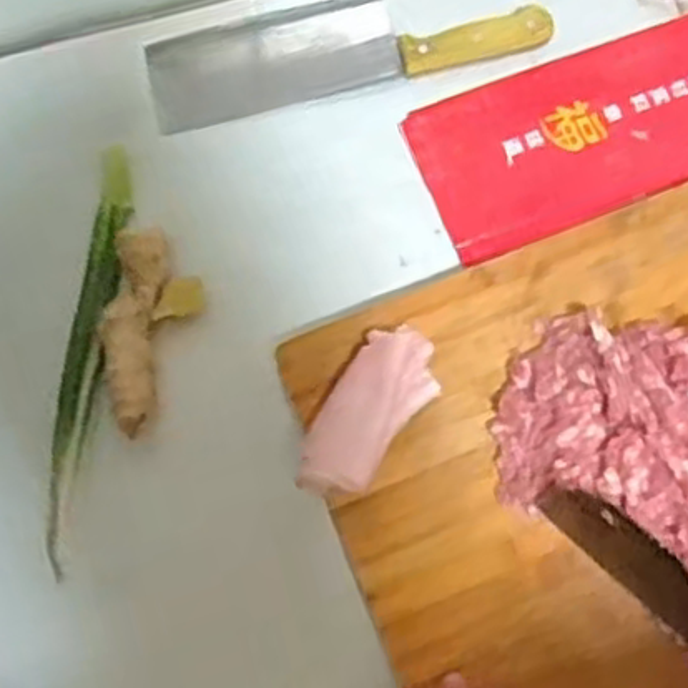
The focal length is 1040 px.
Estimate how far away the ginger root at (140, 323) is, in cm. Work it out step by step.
Edge pixels: (167, 238), (125, 435)
True span ≈ 12.7 cm
Span in the image = √((167 − 125)² + (435 − 238)²) = 201 px
Depth = focal length × true span ÷ span in the image = 1040 × 12.7 ÷ 201 = 65.7 cm
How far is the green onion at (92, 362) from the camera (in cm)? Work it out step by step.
Edge pixels: (125, 150), (46, 552)
True span ≈ 26.1 cm
Span in the image = √((125 − 46)² + (552 − 150)²) = 410 px
Depth = focal length × true span ÷ span in the image = 1040 × 26.1 ÷ 410 = 66.2 cm
